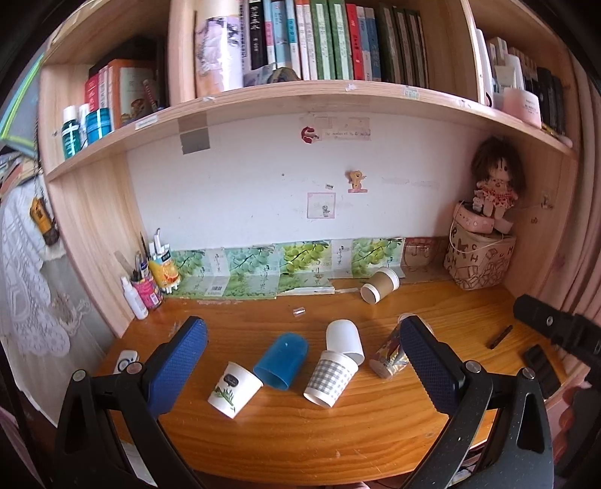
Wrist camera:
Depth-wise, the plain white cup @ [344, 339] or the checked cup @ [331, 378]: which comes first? The checked cup
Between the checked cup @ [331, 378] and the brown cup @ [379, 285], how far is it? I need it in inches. Roughly 10.6 in
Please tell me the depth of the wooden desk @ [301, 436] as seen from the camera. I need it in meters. Roughly 0.277 m
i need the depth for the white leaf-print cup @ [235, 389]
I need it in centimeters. Roughly 30.7 cm
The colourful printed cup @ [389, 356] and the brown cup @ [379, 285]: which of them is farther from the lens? The brown cup
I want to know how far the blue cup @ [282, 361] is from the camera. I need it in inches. Roughly 14.1 in
